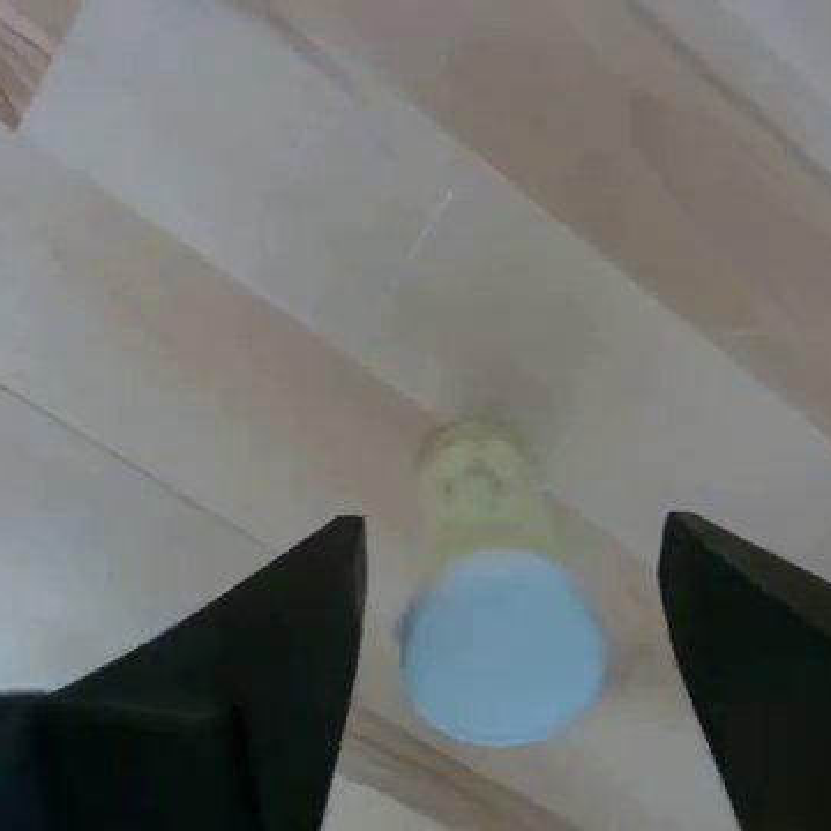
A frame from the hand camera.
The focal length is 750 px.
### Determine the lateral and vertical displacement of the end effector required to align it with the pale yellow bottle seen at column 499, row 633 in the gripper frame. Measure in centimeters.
left by 0.4 centimetres, down by 0.3 centimetres

